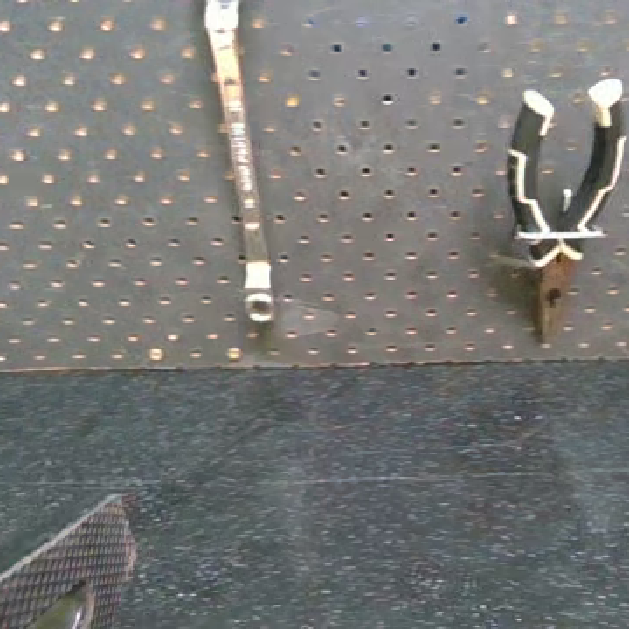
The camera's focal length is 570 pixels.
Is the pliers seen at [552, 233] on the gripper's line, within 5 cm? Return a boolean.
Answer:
false
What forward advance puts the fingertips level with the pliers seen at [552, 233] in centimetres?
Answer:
23.3 cm
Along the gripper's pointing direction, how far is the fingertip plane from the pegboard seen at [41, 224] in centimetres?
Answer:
23.7 cm
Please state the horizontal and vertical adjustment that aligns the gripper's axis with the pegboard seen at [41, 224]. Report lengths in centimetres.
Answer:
left: 22.1 cm, then down: 2.6 cm
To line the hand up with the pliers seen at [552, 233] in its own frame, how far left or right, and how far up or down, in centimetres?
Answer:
right: 7.5 cm, then down: 2.4 cm
